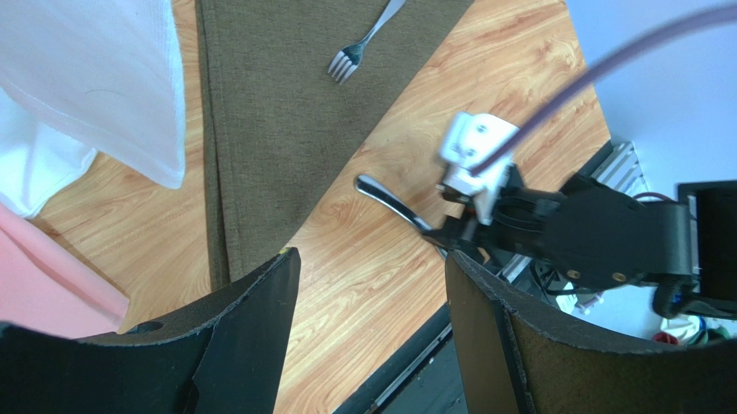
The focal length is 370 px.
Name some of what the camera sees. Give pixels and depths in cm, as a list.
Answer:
- silver fork [363,43]: 39.5 cm
- olive-brown napkin [277,112]: 34.3 cm
- knife [384,196]: 40.2 cm

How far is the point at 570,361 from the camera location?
55 mm

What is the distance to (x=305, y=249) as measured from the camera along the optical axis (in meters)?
0.35

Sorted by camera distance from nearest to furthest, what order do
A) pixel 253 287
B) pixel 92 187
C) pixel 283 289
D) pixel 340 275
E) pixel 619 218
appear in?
pixel 253 287 < pixel 283 289 < pixel 619 218 < pixel 92 187 < pixel 340 275

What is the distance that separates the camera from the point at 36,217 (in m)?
0.25

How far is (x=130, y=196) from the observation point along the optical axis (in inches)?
10.96

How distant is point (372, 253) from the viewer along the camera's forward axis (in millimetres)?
391

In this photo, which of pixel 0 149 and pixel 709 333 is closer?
pixel 0 149

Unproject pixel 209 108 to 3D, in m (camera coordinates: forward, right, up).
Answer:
(0.311, -0.137, 0.085)

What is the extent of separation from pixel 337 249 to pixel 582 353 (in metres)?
0.32

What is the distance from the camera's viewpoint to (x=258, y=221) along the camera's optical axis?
1.049 feet

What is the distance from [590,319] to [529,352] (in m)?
0.64

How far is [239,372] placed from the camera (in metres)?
0.08

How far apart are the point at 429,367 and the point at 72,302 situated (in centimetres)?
33.6

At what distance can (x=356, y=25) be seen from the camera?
396 millimetres

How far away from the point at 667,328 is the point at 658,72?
0.48 meters

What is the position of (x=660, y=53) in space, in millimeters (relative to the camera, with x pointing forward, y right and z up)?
(605, 469, 257)

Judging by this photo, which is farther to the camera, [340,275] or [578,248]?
[340,275]
